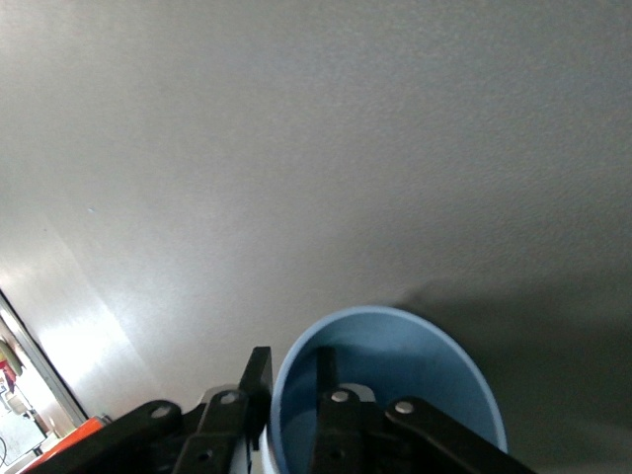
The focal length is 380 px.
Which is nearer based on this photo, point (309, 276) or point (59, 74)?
point (309, 276)

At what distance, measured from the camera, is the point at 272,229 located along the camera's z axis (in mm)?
190

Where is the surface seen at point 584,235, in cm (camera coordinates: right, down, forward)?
(7.4, -0.2, 10.5)

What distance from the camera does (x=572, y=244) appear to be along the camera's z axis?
10.8cm

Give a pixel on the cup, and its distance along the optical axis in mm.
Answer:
[394, 355], 159 mm

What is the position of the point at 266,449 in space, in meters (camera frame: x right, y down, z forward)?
(-0.016, 0.065, 0.118)

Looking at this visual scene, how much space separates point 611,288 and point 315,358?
101 mm

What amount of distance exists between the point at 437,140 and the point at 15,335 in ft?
4.134

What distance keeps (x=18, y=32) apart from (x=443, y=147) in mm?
325

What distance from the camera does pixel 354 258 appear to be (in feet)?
0.536

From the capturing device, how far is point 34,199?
439 millimetres

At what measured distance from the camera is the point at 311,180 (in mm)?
160

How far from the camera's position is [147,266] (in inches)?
12.14

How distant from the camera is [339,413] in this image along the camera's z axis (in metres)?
0.097

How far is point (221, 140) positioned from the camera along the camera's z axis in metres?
0.186

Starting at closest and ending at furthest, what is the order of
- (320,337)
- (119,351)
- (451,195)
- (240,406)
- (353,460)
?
(353,460) → (240,406) → (451,195) → (320,337) → (119,351)

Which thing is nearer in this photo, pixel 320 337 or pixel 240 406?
pixel 240 406

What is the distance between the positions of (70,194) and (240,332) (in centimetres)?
22.8
